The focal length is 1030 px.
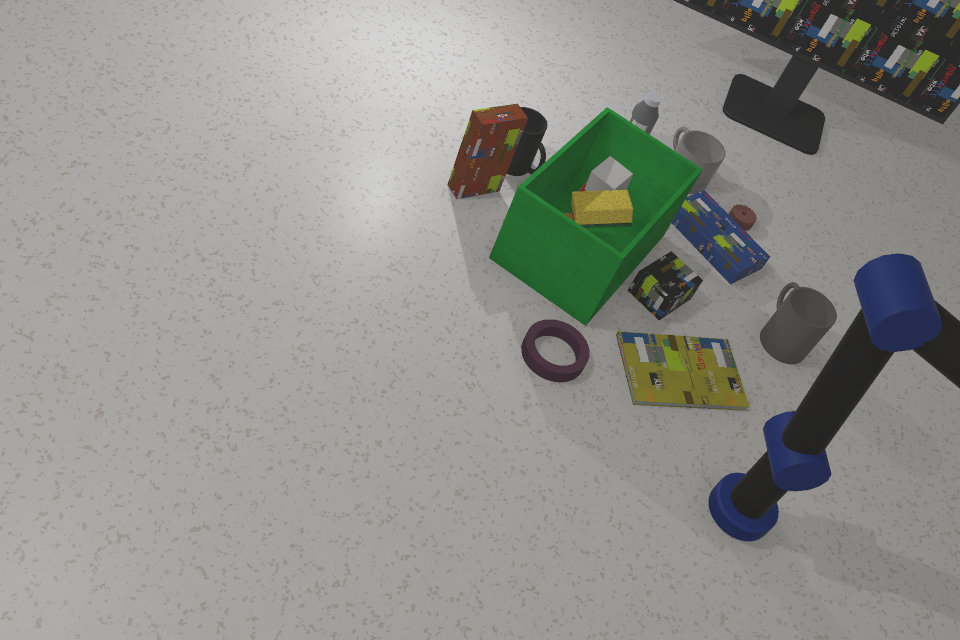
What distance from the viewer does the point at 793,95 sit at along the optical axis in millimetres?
2196

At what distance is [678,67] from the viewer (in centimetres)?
225.4

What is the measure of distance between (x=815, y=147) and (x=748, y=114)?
0.157 meters

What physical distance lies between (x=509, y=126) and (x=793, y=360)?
0.627 m

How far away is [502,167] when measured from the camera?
1799 millimetres

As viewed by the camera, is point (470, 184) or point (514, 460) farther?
point (470, 184)

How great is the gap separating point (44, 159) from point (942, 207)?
1757mm

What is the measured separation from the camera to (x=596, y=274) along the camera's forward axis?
1.629 metres

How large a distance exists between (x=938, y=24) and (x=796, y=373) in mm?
769

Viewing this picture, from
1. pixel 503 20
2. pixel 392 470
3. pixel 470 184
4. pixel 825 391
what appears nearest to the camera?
pixel 825 391

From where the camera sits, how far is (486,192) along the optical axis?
1.837m

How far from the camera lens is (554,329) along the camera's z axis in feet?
5.447

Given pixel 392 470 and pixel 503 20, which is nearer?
pixel 392 470

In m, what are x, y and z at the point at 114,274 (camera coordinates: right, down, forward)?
(-0.537, -0.067, 1.521)

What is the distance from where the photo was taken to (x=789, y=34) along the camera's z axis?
6.882 feet

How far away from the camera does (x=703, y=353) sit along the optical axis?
5.659ft

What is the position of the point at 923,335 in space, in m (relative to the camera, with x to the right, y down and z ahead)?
(0.496, 0.017, 1.156)
